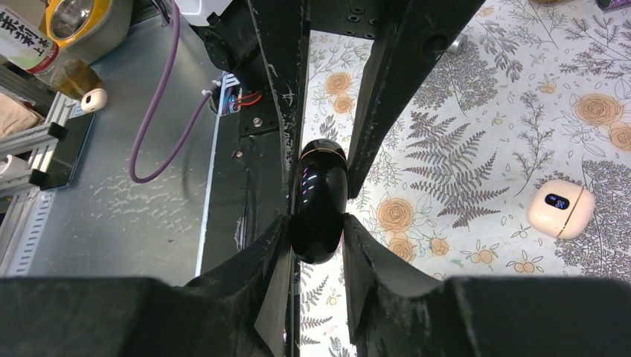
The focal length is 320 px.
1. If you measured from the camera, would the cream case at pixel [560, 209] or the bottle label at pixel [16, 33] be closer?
The cream case is the nearer one.
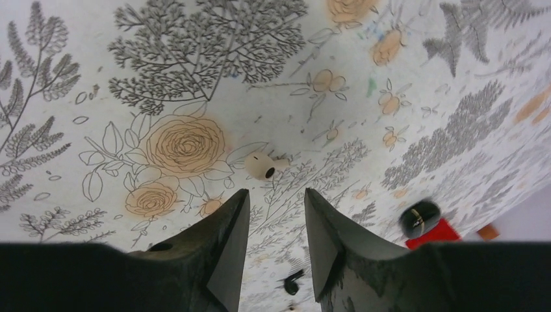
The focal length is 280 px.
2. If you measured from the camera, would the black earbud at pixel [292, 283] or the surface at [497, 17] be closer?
The surface at [497, 17] is the nearer one.
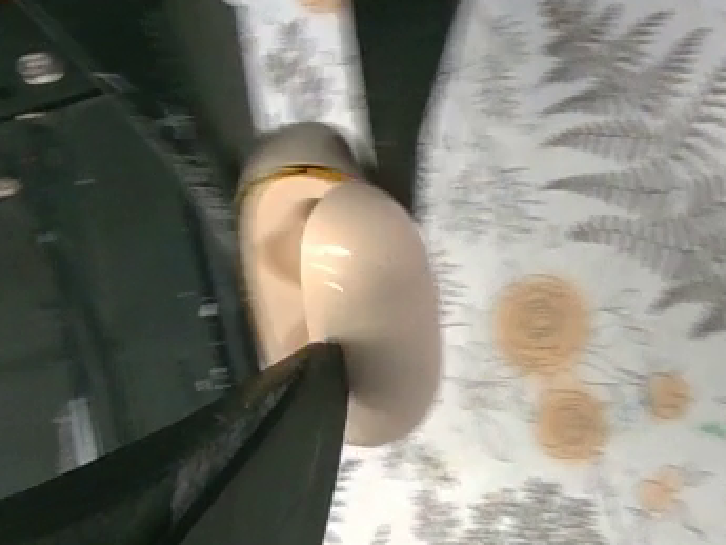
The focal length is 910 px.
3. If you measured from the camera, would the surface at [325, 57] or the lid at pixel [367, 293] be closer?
The lid at pixel [367, 293] is the nearer one.
